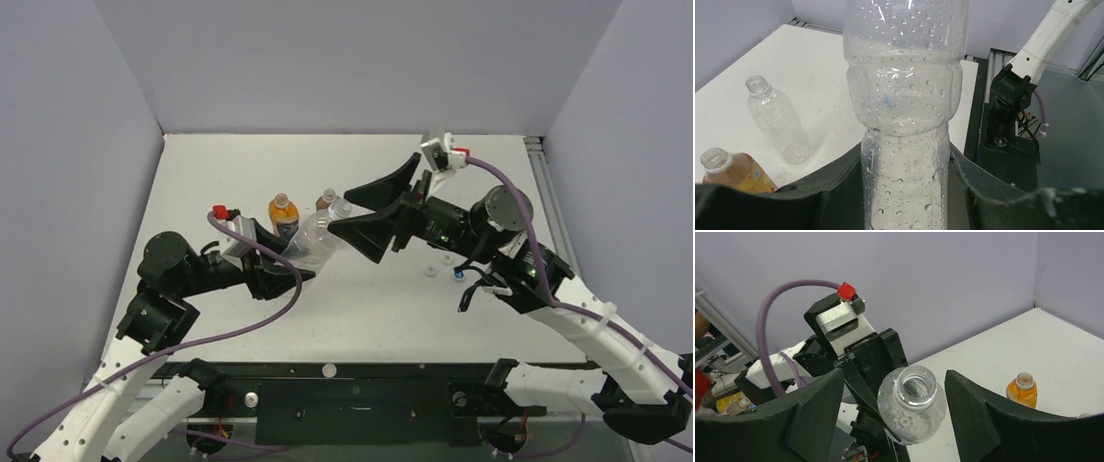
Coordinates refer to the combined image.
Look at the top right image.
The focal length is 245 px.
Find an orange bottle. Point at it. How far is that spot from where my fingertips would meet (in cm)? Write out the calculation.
Where the fingertips would meet: at (908, 142), depth ≈ 14.9 cm
Orange bottle: at (735, 171), depth ≈ 32.9 cm
Ahead = object depth − fingertip depth = 32.9 − 14.9 = 18.0 cm
Right of the fingertips ≈ -24.2 cm
Down from the fingertips ≈ 6.0 cm
Straight-line distance = √(ahead² + right² + down²) = √(18.0² + (-24.2)² + 6.0²) = 30.8 cm
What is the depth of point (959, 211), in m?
0.081
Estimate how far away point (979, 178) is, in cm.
8.5
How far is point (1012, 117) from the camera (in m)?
0.579
